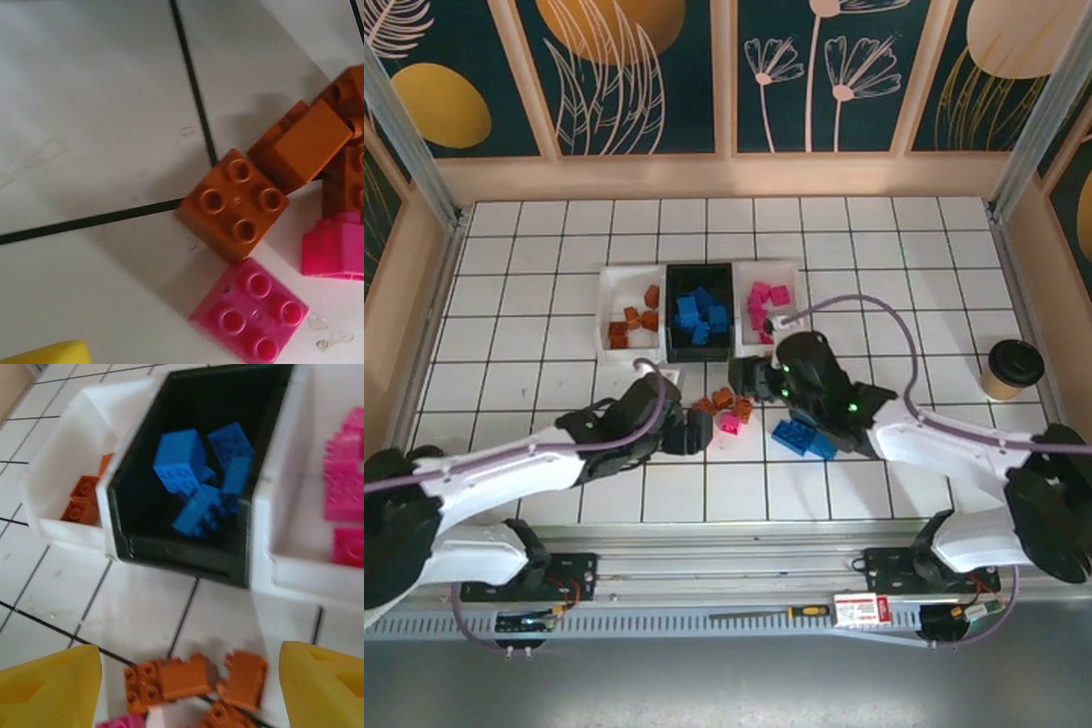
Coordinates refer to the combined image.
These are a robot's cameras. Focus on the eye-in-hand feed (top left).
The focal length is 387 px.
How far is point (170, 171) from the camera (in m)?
0.160
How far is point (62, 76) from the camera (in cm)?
15.4
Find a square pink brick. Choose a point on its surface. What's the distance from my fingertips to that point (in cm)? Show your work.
Where the fingertips would meet: at (235, 360), depth ≈ 9.4 cm
Square pink brick: at (249, 315), depth ≈ 14.0 cm
Ahead = object depth - fingertip depth = 14.0 - 9.4 = 4.6 cm
Right of the fingertips ≈ 0.6 cm
Down from the fingertips ≈ 0.1 cm
Straight-line distance = √(ahead² + right² + down²) = √(4.6² + 0.6² + 0.1²) = 4.6 cm
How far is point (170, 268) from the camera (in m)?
0.153
